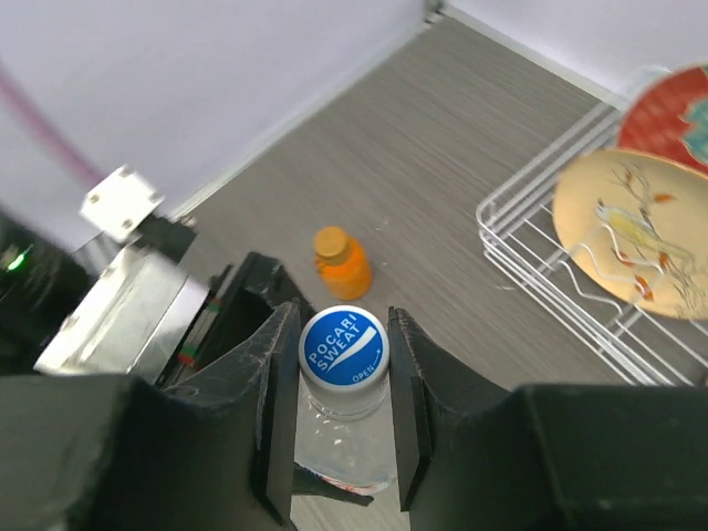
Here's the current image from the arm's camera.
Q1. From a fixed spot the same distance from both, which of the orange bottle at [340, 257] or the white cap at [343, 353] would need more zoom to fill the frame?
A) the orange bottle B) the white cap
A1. B

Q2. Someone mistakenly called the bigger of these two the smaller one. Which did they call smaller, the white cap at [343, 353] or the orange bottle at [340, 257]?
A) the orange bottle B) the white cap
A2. A

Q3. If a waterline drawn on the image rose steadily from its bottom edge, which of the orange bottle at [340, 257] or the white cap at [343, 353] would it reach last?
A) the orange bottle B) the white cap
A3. A

